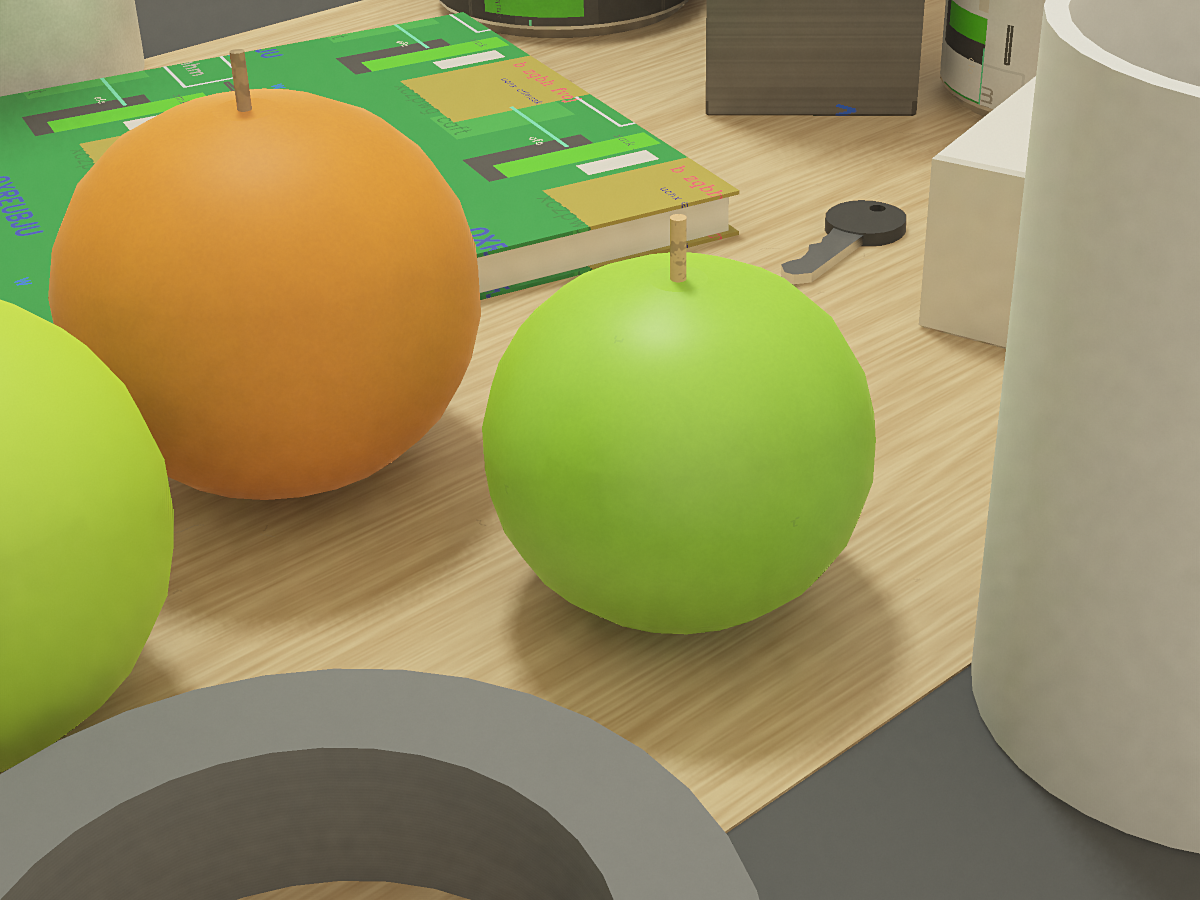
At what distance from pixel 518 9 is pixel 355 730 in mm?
352

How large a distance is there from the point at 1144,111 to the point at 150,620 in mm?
152

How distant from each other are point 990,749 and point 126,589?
0.419 ft

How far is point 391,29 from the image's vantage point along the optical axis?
0.520 metres

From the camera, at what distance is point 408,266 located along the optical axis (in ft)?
0.959

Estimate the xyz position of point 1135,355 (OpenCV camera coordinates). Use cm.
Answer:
(6.5, -1.1, 21.3)

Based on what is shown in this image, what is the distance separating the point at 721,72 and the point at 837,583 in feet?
0.720

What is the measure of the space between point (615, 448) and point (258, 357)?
6.6 cm

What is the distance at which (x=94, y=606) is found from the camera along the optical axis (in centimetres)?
23.8

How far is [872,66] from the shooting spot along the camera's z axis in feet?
1.555

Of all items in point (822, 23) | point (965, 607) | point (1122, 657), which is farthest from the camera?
point (822, 23)

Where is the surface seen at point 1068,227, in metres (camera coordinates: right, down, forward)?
(0.058, -0.027, 0.217)

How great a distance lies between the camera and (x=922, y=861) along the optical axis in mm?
243

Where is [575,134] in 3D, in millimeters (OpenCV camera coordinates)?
(-6, -80, 445)

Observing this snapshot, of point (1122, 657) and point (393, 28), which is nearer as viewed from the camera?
point (1122, 657)

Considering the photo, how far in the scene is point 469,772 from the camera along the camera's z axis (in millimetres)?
225

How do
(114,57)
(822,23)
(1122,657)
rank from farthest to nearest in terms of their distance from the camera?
1. (114,57)
2. (822,23)
3. (1122,657)

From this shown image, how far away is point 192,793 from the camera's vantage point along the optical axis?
0.227 meters

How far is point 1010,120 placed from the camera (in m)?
0.370

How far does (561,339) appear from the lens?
0.863 ft

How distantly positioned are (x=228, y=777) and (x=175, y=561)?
0.087 metres

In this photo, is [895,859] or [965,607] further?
[965,607]

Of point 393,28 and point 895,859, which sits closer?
point 895,859
